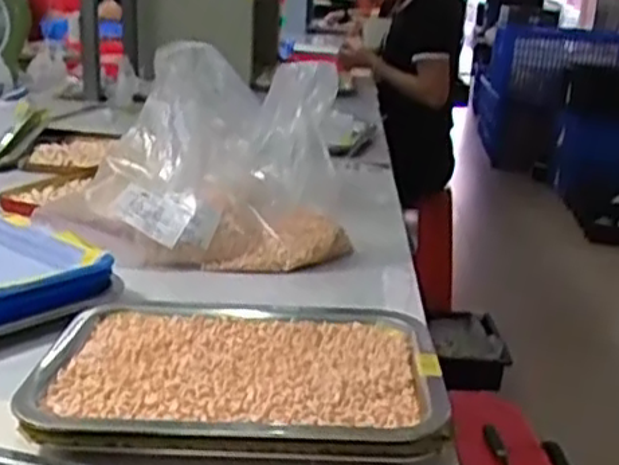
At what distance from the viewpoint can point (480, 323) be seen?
6.710 ft

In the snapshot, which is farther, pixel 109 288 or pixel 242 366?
pixel 109 288

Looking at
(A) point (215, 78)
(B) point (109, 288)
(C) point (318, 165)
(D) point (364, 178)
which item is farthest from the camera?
(D) point (364, 178)

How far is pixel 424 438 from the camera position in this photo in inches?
18.35

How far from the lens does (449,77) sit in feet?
5.99

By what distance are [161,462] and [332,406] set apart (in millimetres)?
106

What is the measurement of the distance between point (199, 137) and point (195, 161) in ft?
0.08

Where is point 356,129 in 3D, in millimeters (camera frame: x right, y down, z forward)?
(83, -181, 1414)

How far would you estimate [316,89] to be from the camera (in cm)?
83.2

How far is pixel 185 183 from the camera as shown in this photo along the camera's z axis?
2.706 ft

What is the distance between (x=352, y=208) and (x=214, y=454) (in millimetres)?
524

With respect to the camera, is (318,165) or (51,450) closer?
(51,450)

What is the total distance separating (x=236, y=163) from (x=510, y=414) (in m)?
0.54

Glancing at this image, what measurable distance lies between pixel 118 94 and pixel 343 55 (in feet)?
2.18

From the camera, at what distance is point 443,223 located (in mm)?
2113

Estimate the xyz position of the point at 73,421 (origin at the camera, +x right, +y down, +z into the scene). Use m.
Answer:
(-0.133, 0.106, 0.458)

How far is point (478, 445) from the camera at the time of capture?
39.70 inches

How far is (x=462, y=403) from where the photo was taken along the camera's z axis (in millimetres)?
1038

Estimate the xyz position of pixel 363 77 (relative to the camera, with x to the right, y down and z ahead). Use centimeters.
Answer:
(13.3, -38.4, 199.1)

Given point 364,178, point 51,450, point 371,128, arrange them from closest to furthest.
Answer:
point 51,450, point 364,178, point 371,128

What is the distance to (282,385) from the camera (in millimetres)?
513

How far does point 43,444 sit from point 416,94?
5.058ft

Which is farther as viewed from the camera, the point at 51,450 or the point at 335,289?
the point at 335,289
